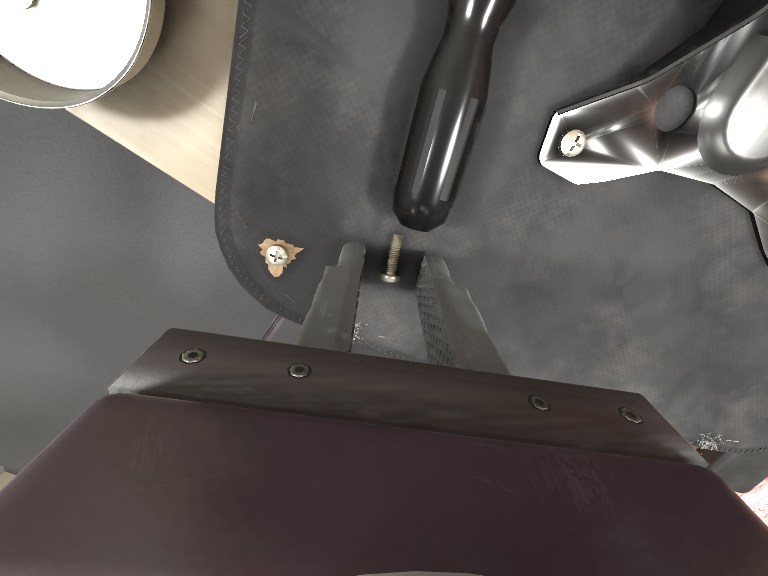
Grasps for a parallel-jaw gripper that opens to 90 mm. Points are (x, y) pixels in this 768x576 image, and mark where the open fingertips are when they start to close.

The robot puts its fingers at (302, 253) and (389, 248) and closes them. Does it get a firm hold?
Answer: No

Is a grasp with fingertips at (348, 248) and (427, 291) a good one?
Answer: Yes

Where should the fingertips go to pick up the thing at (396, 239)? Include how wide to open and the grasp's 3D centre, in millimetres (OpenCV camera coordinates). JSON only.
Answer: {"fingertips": [[361, 253], [421, 257]], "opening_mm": 33, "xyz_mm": [4, -18, 185]}

